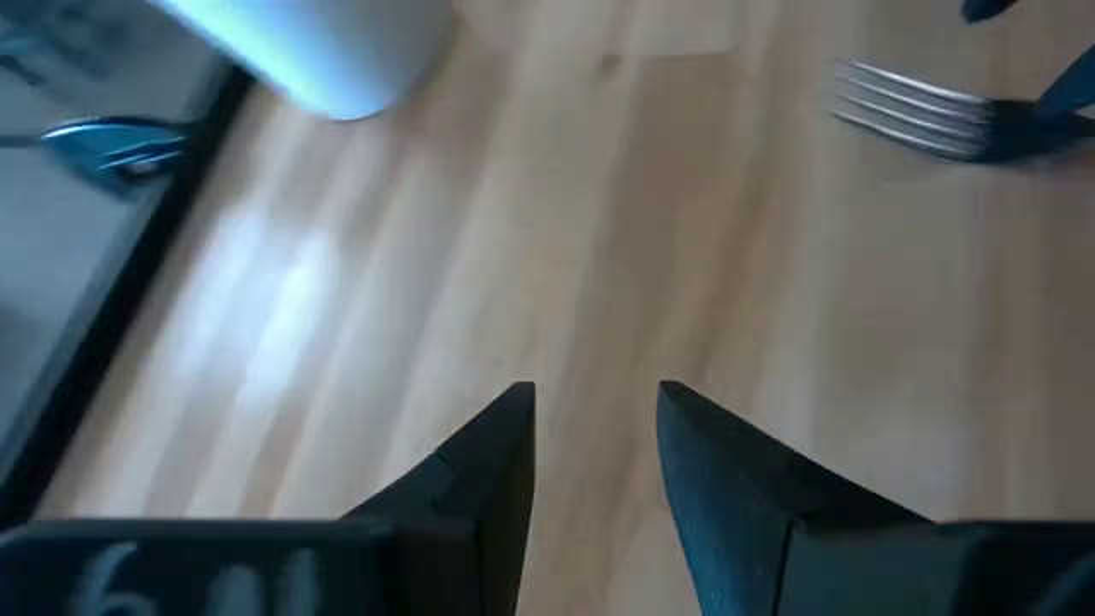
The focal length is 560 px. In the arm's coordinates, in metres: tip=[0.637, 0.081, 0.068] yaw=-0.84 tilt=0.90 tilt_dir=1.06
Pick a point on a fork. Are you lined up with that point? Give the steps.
Fork: at (964, 127)
Spot straight below the gripper: (672, 473)
Gap right in the image ≈ 0.102 m
Gap up in the image ≈ 0.094 m
Image right, in the arm's axes = (cos(yaw), sin(yaw)) = (cos(-0.84), sin(-0.84)) = (0.667, -0.745)
Image up, in the arm's axes = (-sin(yaw), cos(yaw)) = (0.745, 0.667)
Move = gap right * image right + gap up * image up = 0.102 * (0.667, -0.745) + 0.094 * (0.745, 0.667) = (0.138, -0.013) m
New position = tip + move = (0.637, 0.081) + (0.138, -0.013) = (0.775, 0.068) m
Distance to move = sqrt(0.138^2 + (-0.013)^2) = 0.139 m
Lined up (within 0.02 m)? 0.139 >= 0.02, so no
